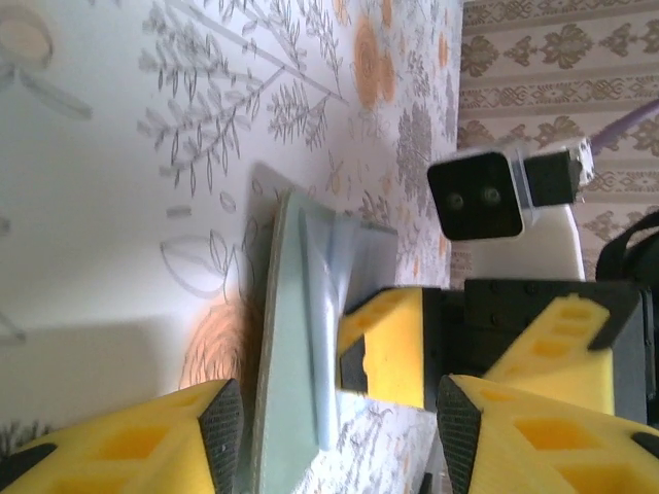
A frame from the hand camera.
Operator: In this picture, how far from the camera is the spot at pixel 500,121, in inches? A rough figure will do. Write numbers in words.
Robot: twenty-seven inches
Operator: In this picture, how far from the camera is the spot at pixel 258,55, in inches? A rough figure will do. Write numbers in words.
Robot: five inches
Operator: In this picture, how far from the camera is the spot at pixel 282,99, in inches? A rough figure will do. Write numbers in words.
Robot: five inches
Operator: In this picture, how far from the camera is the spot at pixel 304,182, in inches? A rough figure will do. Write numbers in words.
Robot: six inches
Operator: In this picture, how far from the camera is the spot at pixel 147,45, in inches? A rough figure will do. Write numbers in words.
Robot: three inches
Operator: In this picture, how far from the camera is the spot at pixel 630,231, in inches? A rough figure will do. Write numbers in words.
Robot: nine inches
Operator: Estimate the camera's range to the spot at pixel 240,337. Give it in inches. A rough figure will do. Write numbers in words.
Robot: five inches
